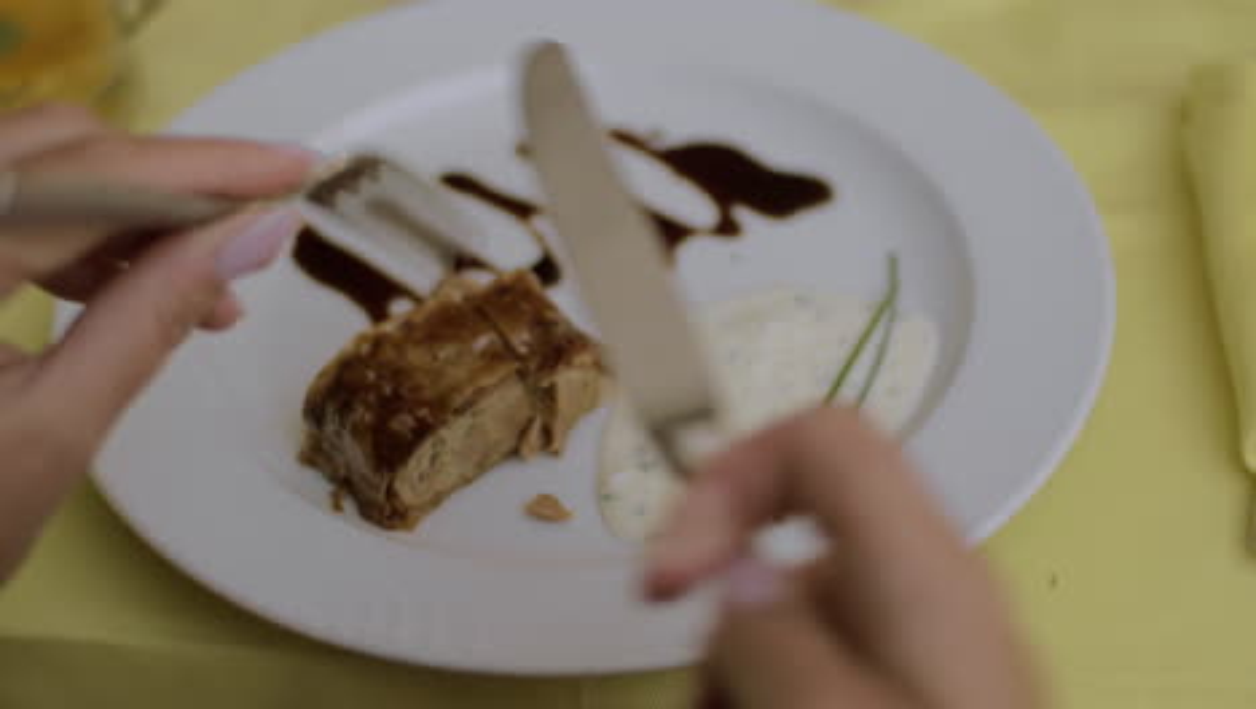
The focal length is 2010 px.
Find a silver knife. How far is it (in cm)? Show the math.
Pixel: (615, 264)
Opposite edges: (535, 49), (691, 457)
Size in the image = sqrt((691 - 535)**2 + (457 - 49)**2) = 437 px
Physical size ~ 9.3 cm
Distance from the camera = focal length * physical size / size in the image = 2010 * 9.3 / 437 = 42.8 cm
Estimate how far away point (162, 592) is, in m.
0.594
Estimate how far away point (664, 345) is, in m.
0.415
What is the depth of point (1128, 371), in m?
0.627
